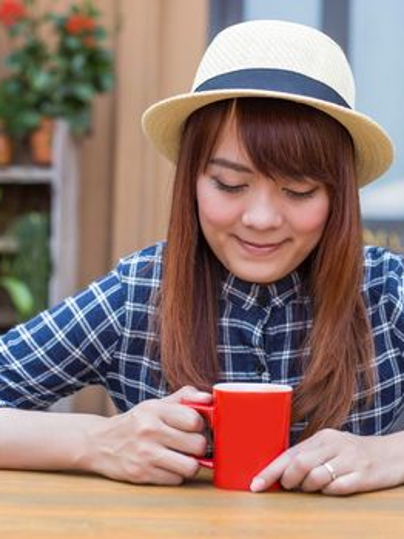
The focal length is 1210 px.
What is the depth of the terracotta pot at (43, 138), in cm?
393.6
